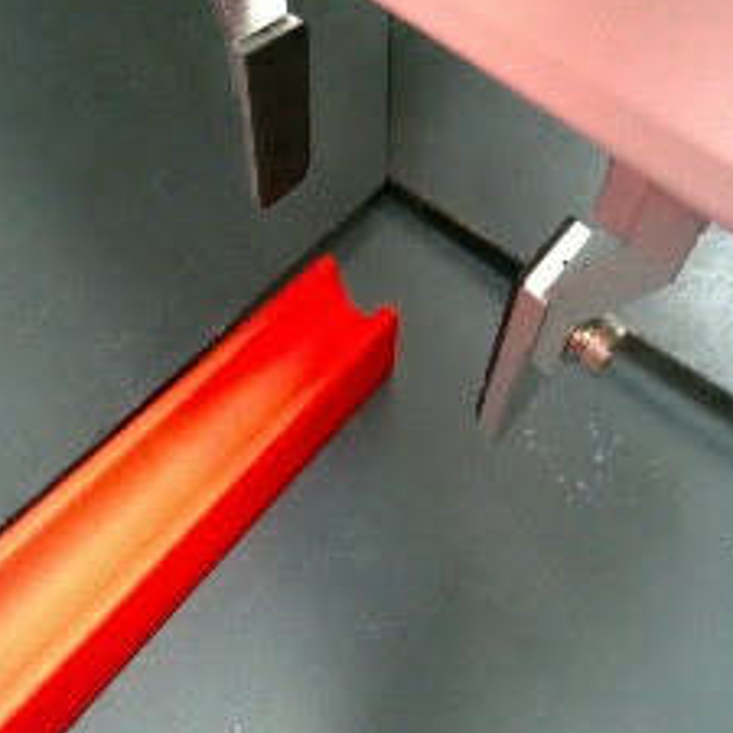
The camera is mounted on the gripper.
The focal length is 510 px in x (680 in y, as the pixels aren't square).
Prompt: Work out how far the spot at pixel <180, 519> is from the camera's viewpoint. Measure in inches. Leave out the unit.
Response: 5.6

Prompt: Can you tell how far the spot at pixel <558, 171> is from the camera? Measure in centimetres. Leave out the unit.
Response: 21.8

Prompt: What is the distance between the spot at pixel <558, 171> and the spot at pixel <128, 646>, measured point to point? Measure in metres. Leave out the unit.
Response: 0.207

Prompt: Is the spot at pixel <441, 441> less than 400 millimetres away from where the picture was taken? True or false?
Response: true

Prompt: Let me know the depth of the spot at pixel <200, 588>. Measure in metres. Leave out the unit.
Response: 0.156

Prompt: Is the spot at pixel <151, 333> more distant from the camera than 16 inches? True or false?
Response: false

